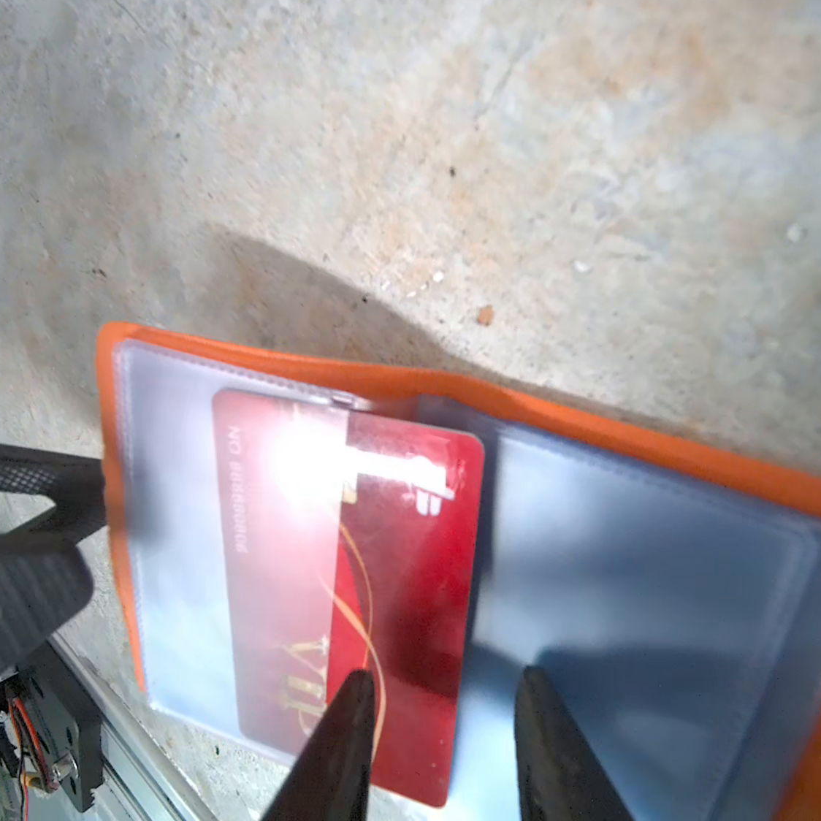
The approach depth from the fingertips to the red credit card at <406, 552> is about 1.1 centimetres.
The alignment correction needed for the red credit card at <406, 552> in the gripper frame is 0.5 centimetres to the left and 2.4 centimetres up.
